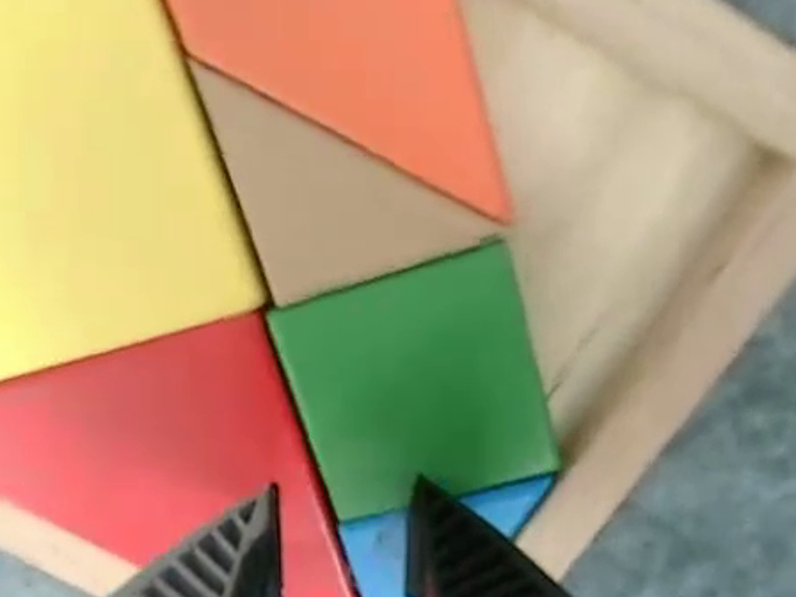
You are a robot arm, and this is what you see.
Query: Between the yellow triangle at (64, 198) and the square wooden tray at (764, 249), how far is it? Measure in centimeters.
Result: Somewhere around 9.2 centimetres.
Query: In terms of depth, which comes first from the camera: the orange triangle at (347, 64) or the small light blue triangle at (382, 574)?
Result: The orange triangle is the nearer one.
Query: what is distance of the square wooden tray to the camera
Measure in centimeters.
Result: Approximately 10.7 centimetres.
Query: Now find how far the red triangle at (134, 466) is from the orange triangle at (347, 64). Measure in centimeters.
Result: Approximately 6.4 centimetres.
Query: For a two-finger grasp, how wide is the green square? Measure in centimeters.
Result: Around 3.4 centimetres across.
